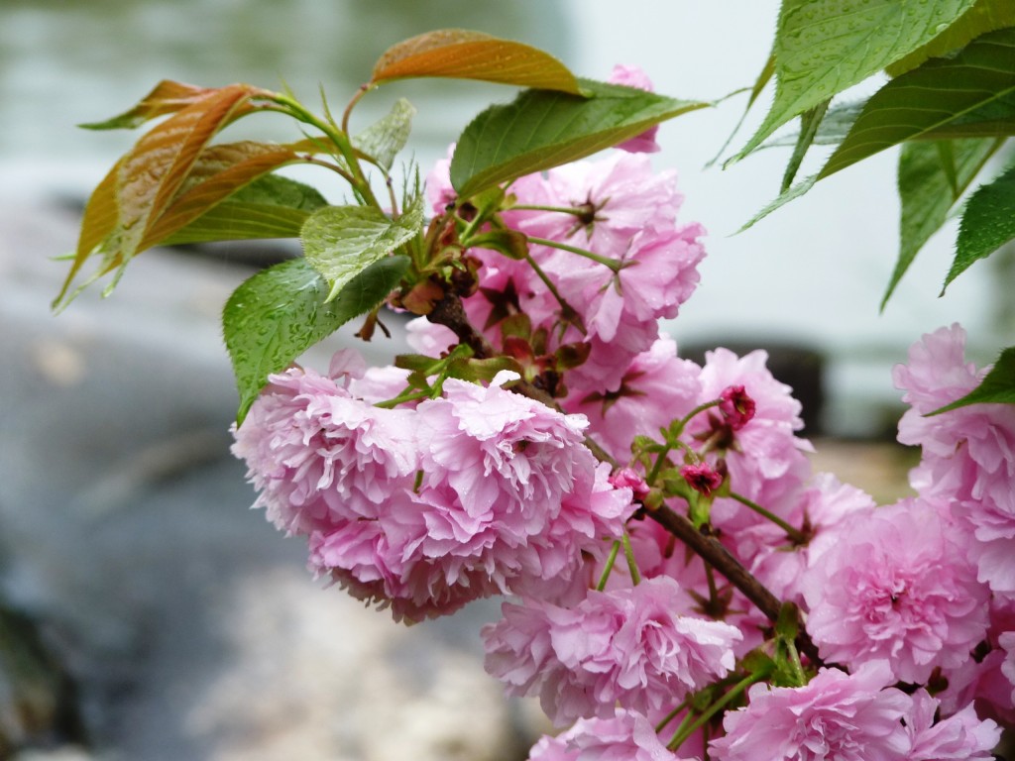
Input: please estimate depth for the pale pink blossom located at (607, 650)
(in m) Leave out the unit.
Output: 0.414
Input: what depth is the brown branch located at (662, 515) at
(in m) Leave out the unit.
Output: 0.434
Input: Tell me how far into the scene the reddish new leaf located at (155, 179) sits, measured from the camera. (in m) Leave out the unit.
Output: 0.423
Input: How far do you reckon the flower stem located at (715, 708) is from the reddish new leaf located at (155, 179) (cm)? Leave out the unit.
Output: 19.9
